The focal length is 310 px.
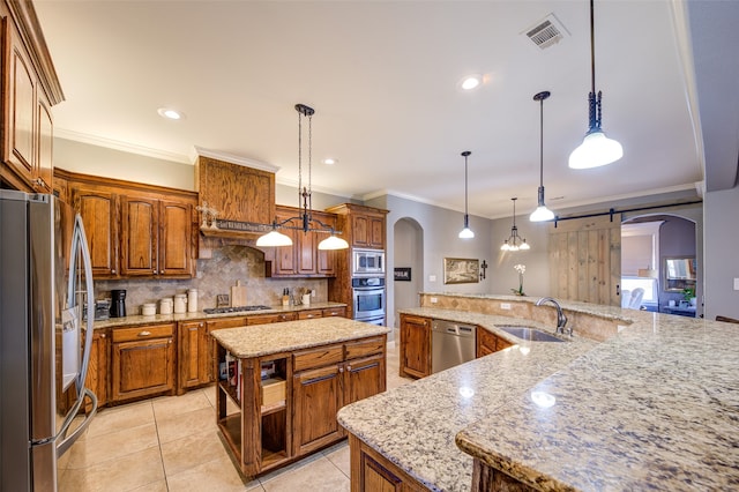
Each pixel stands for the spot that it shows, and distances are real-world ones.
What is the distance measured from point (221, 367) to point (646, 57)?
372cm

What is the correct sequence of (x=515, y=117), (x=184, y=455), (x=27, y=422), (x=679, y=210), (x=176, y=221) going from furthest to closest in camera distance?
(x=679, y=210) → (x=176, y=221) → (x=515, y=117) → (x=184, y=455) → (x=27, y=422)

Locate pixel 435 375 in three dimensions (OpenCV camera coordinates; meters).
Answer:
(0.34, 0.67, 1.57)

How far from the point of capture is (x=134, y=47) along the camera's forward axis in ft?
6.35

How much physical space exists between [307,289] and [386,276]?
53.0 inches

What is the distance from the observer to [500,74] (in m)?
2.16

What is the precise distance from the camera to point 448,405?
123cm

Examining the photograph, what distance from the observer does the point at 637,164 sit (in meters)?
4.01

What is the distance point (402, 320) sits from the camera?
4.02 m

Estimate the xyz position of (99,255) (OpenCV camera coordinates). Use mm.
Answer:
(-2725, 99, 3092)

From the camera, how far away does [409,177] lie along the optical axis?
4668mm

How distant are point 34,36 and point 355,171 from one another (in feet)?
10.6

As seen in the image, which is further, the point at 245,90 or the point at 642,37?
the point at 245,90

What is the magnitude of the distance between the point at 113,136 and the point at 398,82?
312 cm

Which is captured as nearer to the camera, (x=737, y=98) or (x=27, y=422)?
(x=27, y=422)

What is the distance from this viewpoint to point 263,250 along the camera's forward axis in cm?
434

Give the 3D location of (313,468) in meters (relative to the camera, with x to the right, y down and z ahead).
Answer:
(-0.40, 1.57, 2.16)

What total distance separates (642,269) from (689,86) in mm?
8608

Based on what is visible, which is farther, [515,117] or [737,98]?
[515,117]

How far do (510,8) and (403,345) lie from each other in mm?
3490

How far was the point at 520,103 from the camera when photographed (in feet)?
8.30

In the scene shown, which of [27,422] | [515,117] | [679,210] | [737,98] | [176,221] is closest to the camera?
[27,422]

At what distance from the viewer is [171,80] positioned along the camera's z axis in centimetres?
225
